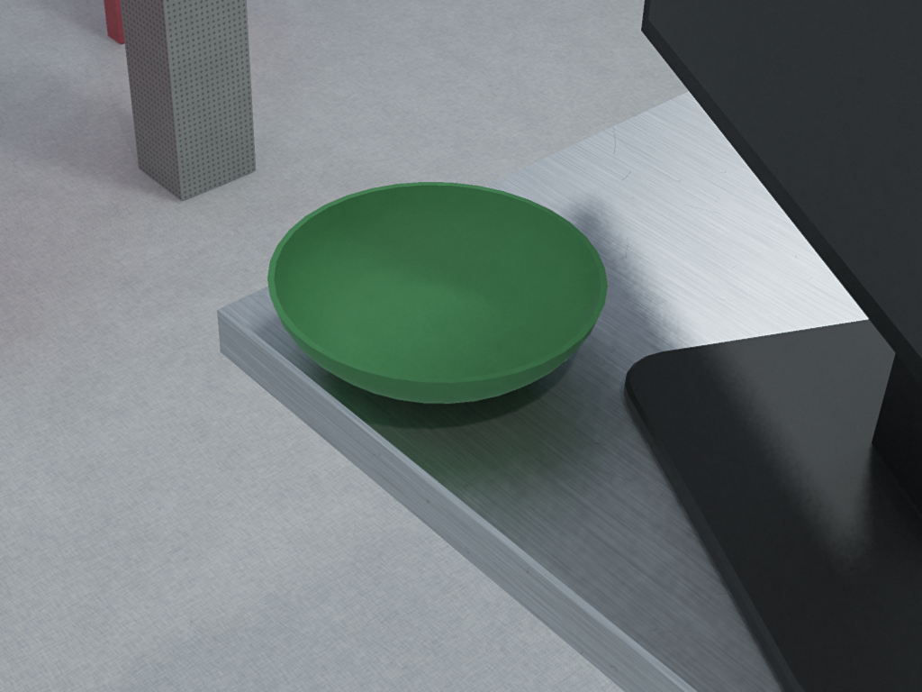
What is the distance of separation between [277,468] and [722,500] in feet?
3.83

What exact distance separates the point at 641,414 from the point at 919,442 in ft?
0.39

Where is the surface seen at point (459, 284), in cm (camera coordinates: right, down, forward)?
(-0.1, -3.0, 76.1)

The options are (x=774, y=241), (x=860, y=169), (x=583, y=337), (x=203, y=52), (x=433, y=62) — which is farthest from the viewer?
(x=433, y=62)

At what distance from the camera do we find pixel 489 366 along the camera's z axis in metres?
0.71

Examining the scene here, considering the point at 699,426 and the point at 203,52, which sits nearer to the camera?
the point at 699,426

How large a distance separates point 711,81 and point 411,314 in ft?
0.61

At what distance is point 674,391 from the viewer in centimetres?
69.4

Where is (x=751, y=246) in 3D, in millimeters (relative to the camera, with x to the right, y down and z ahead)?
(150, -51, 803)

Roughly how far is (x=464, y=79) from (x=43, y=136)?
2.162 ft

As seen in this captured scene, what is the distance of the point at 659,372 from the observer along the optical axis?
2.311 ft

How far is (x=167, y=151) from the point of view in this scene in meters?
2.15

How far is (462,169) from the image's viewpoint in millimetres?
2270

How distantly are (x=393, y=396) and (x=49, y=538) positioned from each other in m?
1.10

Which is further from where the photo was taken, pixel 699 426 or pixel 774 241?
pixel 774 241

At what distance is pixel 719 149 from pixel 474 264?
193 mm

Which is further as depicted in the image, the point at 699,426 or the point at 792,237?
the point at 792,237

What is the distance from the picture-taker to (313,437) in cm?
180.5

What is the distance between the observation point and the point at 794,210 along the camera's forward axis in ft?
2.26

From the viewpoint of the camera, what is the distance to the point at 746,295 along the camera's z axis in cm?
77.0

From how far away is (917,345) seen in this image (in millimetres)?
603

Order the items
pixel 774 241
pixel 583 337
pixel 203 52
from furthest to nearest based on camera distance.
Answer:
pixel 203 52
pixel 774 241
pixel 583 337

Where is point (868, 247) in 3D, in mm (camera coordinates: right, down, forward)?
(165, -40, 629)
